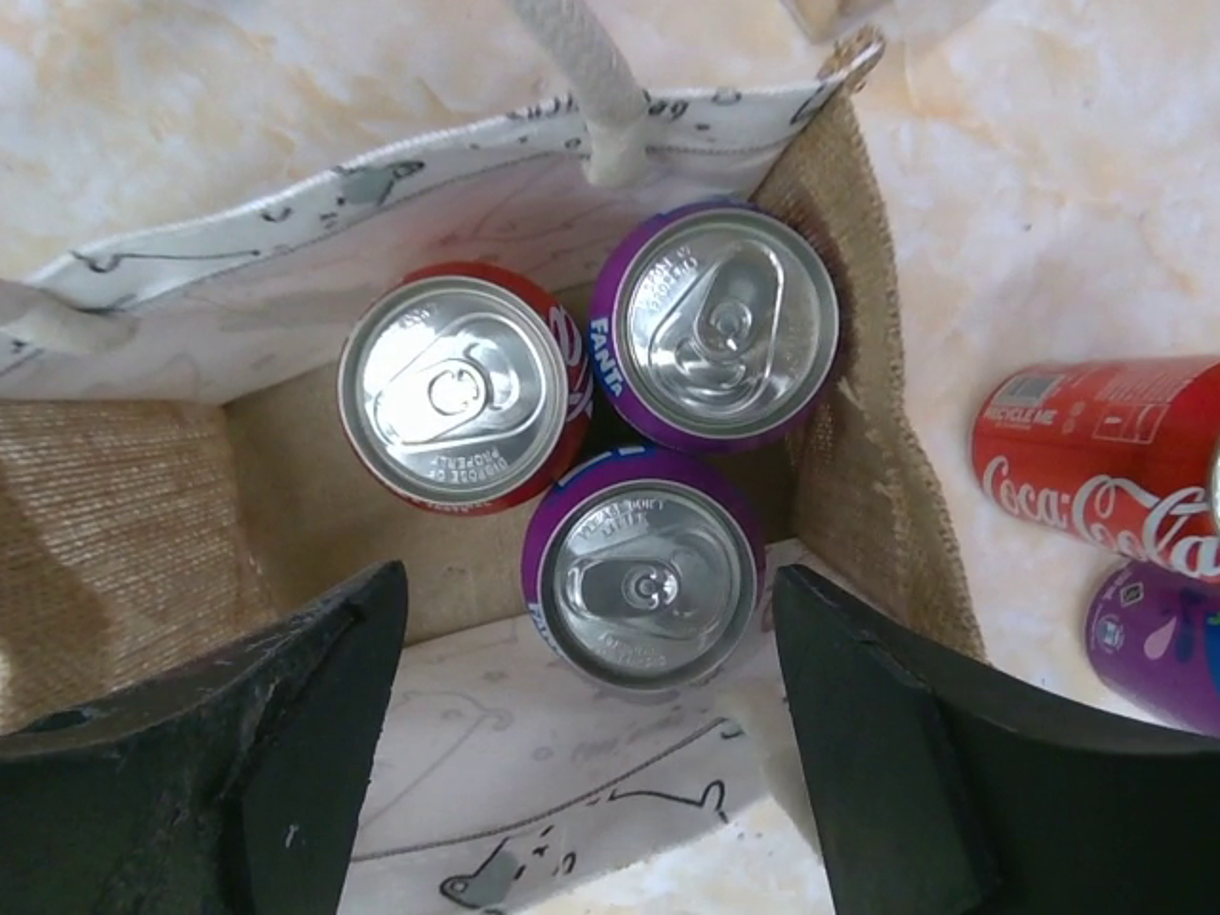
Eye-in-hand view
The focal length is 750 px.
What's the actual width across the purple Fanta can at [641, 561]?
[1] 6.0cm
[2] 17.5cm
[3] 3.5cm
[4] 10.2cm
[1]
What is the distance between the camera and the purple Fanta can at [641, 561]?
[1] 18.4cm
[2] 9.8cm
[1]
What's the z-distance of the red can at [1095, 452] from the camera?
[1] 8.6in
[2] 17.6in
[1]
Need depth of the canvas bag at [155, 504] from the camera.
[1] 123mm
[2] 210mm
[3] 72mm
[2]
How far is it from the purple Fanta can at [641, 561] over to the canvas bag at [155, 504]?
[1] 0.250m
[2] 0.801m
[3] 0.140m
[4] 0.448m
[3]
